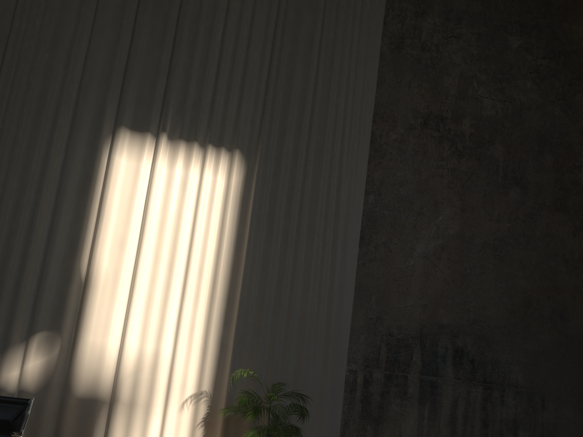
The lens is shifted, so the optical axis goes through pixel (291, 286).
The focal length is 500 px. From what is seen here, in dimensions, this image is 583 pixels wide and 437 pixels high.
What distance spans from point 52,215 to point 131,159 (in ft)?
4.19

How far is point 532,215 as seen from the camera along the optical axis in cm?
797

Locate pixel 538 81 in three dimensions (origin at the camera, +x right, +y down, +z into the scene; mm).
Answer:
(4111, -3408, 8334)

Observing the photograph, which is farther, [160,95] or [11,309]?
[160,95]

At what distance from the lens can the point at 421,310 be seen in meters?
7.43

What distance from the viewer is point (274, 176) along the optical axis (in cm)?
715

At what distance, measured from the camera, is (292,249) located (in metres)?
7.03

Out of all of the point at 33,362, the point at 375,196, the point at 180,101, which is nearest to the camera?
the point at 33,362

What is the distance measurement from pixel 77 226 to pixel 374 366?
449 cm

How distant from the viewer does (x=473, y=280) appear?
25.1ft

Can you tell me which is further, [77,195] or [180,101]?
[180,101]

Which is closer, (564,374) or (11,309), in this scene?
(11,309)

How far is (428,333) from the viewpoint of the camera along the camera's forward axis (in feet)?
24.3

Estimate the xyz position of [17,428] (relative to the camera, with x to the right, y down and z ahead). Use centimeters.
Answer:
(-293, 152, 537)

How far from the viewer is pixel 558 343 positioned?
7.76 metres

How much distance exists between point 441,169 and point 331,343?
3.27 meters

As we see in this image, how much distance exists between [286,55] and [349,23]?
1162 millimetres

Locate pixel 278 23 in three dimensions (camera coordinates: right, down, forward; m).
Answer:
(-0.20, -3.89, 7.39)

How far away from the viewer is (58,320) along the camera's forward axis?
634cm

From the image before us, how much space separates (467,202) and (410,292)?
175 cm

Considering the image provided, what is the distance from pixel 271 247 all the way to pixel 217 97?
2.30 meters

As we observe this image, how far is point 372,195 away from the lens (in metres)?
7.54

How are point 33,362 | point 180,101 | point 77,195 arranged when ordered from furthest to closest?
1. point 180,101
2. point 77,195
3. point 33,362
